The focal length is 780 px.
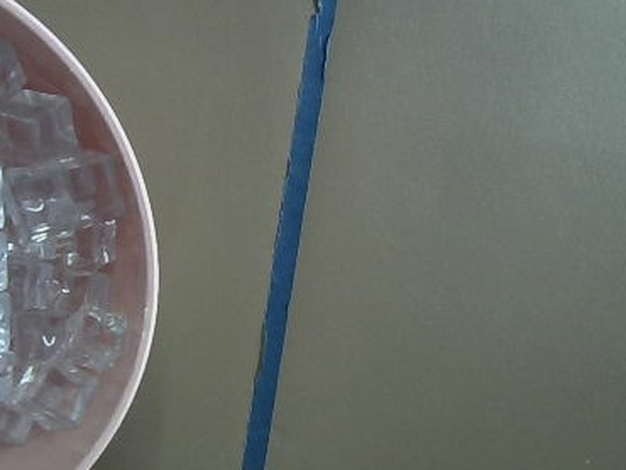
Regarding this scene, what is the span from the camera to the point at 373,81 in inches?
13.35

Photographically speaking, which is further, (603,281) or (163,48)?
(603,281)

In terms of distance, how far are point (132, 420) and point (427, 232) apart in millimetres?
154

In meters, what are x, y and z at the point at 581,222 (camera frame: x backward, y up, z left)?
(-0.350, 0.005, -0.118)

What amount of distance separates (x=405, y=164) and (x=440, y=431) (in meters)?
0.121

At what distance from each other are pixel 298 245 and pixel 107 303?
0.090 m

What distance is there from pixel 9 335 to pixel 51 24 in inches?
5.19

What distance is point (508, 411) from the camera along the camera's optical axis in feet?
1.162

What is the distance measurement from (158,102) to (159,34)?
28mm

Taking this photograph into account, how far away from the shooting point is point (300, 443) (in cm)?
34.7

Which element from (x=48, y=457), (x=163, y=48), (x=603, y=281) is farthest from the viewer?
(x=603, y=281)

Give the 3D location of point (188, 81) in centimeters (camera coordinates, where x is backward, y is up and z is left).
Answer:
(-33.3, 6.5, 5.3)

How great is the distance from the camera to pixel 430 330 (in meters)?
0.349

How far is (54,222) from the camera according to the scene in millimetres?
281

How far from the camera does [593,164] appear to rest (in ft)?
1.145

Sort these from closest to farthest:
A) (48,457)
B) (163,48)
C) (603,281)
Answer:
1. (48,457)
2. (163,48)
3. (603,281)

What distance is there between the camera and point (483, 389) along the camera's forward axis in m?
0.352

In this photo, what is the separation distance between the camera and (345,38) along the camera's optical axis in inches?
13.26

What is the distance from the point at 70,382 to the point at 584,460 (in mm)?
232

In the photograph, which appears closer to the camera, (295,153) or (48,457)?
(48,457)

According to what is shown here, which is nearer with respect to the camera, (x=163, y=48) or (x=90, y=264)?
(x=90, y=264)

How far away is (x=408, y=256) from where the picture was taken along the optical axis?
13.60 inches

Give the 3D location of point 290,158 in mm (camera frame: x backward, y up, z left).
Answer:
(-338, 33, 10)
